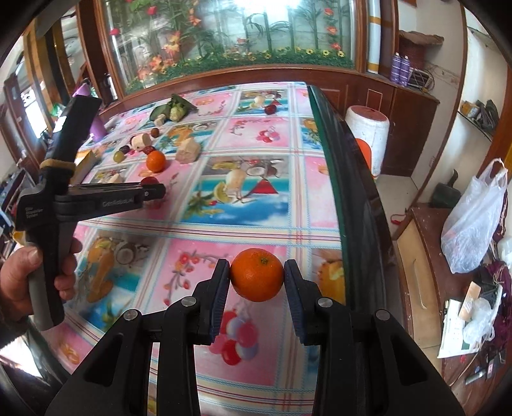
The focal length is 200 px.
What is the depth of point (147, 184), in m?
0.201
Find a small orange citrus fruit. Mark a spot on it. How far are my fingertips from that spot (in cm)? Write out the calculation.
Where the fingertips would meet: pixel (256, 267), depth ≈ 12.9 cm
Small orange citrus fruit: pixel (256, 270), depth ≈ 10.6 cm
Forward = object depth - fingertip depth = 10.6 - 12.9 = -2.3 cm
Right of the fingertips ≈ 0.0 cm
Down from the fingertips ≈ -0.5 cm
Distance = √(forward² + right² + down²) = √((-2.3)² + 0.0² + (-0.5)²) = 2.4 cm
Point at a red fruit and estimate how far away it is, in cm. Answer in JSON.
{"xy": [232, 358], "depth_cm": 11.9}
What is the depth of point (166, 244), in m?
0.197
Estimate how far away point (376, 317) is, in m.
0.060
